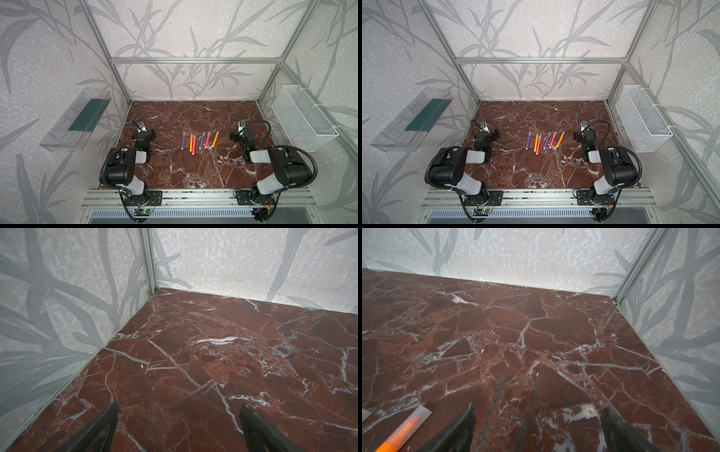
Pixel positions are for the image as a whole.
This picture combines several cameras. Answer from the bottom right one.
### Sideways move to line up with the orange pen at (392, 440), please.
Left 14.1 centimetres

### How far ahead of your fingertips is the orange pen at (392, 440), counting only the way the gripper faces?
0.9 centimetres

